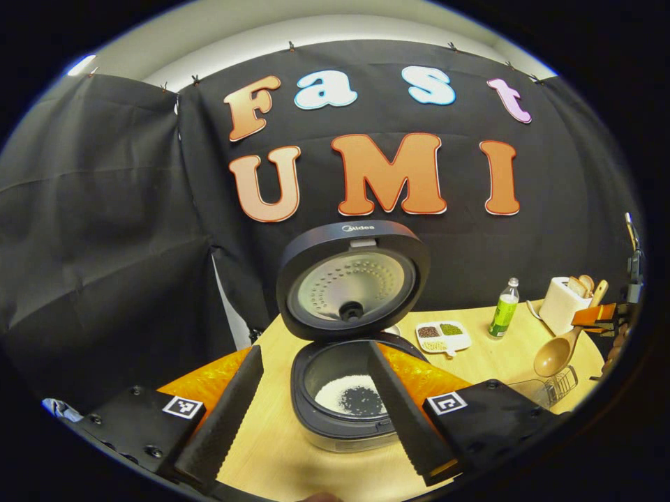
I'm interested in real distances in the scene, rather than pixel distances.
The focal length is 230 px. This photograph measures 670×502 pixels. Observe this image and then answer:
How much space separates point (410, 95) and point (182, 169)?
102.6 cm

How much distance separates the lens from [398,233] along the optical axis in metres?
0.257

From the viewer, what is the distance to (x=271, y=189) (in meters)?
0.816

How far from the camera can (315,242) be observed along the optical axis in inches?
9.96

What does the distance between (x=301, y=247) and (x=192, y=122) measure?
3.620 feet

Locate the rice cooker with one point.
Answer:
(350,390)

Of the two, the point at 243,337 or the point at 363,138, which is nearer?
the point at 363,138

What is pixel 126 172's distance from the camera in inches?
18.79

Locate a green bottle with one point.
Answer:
(504, 307)

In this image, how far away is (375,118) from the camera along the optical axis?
0.622m

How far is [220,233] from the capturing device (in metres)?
0.951

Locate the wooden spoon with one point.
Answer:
[555,355]

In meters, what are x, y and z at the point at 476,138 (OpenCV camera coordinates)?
(0.487, -0.420, 0.542)

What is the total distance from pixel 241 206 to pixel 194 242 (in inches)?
11.33

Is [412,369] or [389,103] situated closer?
[412,369]

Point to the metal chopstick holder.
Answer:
(548, 387)

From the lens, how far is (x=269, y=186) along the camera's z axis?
0.815 meters

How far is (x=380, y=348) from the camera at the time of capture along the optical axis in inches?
5.30

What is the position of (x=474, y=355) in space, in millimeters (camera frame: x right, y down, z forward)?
(382, 306, 444)

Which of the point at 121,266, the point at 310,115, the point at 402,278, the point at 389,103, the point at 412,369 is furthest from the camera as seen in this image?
the point at 310,115

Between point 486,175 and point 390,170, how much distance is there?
33.9cm
